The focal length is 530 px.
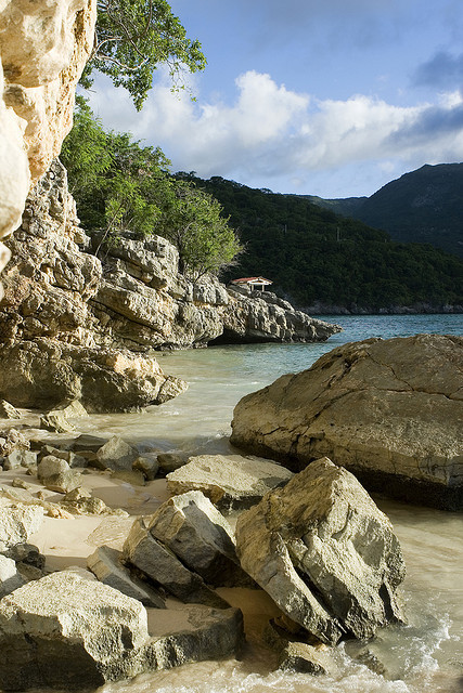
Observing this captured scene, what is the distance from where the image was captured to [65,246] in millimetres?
11398

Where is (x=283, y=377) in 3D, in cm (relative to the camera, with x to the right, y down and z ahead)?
(74, 44, 754)

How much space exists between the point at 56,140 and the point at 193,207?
3258cm

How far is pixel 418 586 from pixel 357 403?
2616 mm

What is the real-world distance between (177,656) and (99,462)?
3.50 m

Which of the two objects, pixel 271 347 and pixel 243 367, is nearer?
pixel 243 367

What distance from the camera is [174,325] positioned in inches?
1091

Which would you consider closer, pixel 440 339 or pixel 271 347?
pixel 440 339

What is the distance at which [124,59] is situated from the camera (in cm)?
1662

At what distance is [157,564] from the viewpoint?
3.27 m

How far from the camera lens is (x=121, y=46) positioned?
53.9ft

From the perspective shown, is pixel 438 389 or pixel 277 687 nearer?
pixel 277 687

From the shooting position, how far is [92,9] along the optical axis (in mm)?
4613

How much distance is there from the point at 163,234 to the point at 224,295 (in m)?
6.17

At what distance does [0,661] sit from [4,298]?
8.27 meters

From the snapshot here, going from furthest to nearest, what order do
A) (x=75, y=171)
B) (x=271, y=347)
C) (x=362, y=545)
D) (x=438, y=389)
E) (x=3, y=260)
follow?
(x=271, y=347)
(x=75, y=171)
(x=438, y=389)
(x=362, y=545)
(x=3, y=260)

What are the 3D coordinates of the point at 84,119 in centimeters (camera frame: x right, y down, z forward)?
(-678, -1044, 2444)

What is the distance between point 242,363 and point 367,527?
19.0 meters

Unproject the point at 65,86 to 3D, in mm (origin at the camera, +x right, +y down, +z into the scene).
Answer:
(-1413, -2221, 4527)

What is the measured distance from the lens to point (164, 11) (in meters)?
15.6

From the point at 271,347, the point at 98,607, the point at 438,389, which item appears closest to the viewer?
the point at 98,607

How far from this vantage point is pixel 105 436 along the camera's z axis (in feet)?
25.8

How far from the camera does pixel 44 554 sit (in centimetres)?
363
